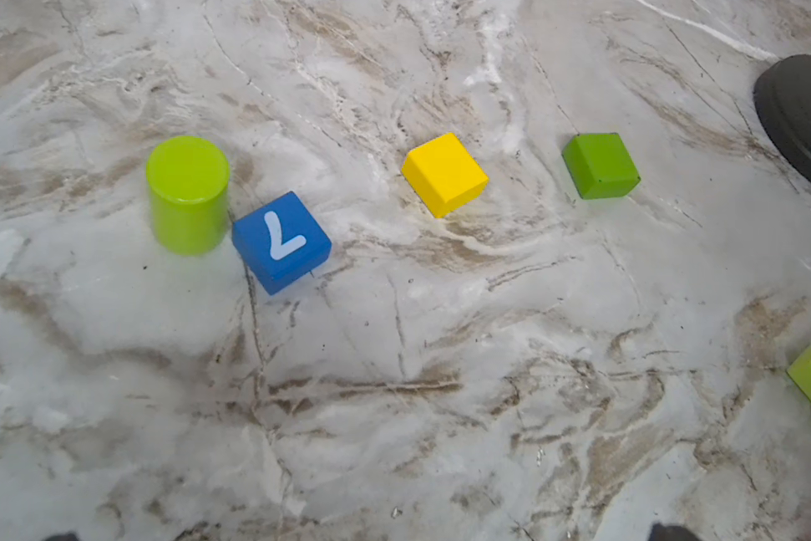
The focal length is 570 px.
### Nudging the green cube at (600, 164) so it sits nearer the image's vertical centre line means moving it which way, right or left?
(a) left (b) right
a

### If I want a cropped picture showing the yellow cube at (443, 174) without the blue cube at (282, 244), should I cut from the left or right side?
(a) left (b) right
a

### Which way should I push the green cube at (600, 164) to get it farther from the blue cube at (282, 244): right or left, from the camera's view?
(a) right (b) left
a

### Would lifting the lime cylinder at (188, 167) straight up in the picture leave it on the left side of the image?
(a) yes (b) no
a

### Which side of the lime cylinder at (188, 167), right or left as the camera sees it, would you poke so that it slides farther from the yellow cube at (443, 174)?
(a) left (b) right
b

